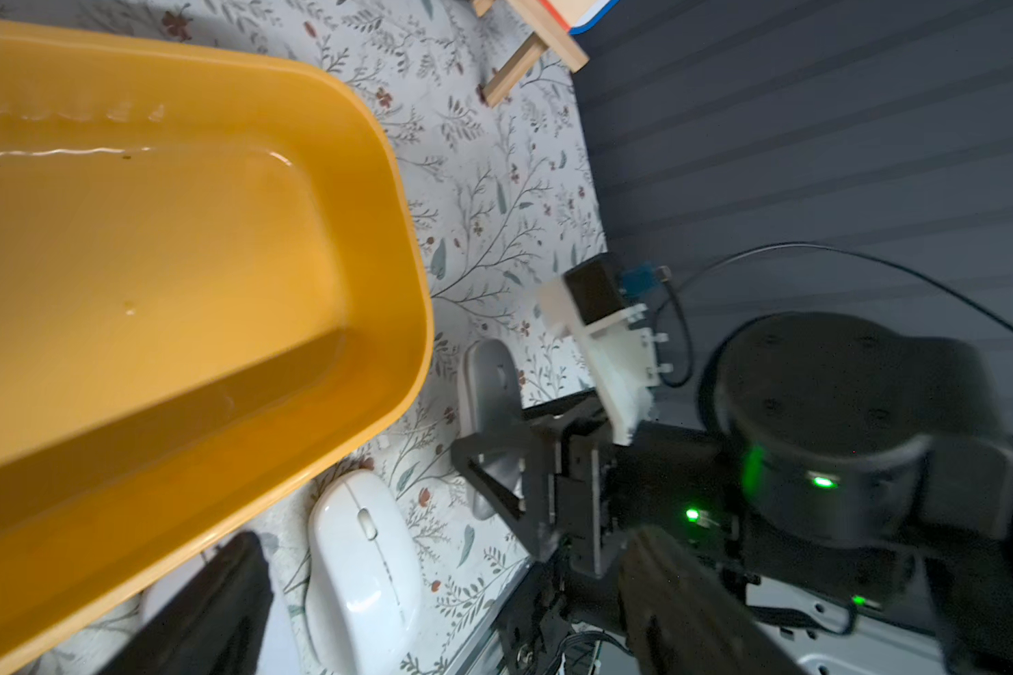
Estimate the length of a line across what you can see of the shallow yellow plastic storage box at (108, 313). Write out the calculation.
Physical span ≈ 16.5 cm
Opposite edges: (108, 36), (108, 606)
Span in the image = 606 − 36 = 570 px
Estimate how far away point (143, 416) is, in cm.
19.8
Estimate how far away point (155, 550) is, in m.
0.149
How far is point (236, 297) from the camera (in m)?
0.233
